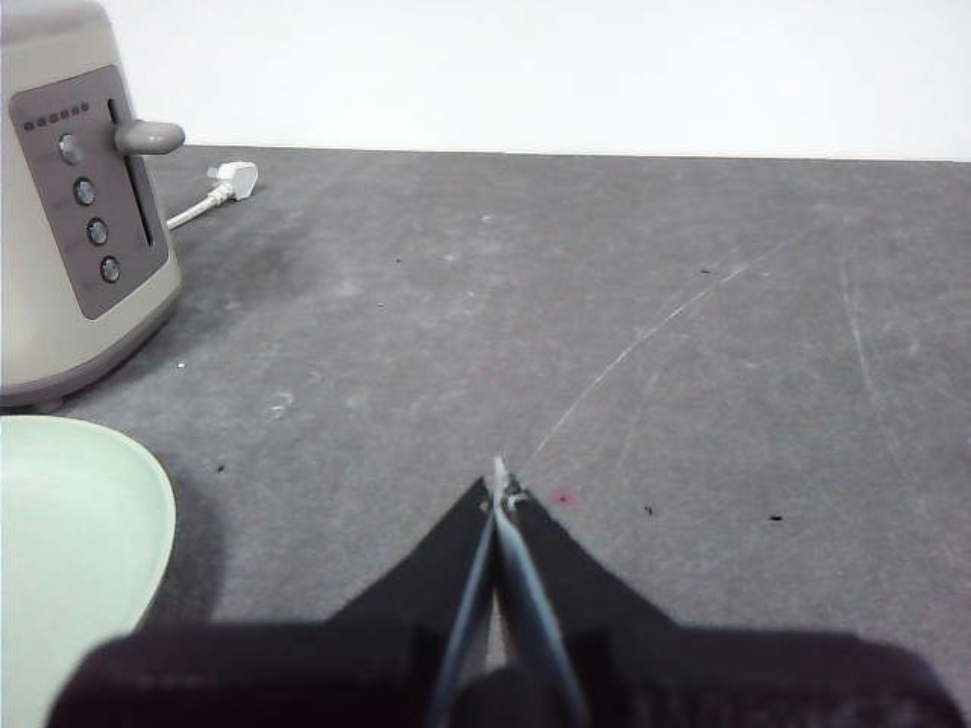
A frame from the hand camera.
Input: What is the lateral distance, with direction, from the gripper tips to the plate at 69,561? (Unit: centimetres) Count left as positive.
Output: 16.4
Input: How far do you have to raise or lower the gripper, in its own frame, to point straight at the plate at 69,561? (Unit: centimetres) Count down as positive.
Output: 9.5
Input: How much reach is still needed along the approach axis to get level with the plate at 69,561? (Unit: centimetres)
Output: 10.3
